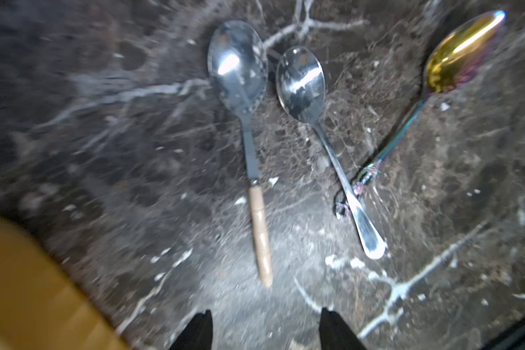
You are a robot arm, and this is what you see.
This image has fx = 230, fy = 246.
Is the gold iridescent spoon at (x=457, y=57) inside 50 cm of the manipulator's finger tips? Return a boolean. true
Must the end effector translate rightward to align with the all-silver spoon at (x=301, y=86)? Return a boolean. true
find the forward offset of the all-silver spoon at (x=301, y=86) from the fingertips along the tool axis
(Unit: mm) 109 mm
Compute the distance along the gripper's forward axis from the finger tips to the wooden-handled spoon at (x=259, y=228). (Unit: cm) 7.9 cm
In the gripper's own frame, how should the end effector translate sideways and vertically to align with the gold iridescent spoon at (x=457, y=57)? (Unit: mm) right 142 mm, up 97 mm
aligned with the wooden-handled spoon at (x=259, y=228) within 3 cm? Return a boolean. true
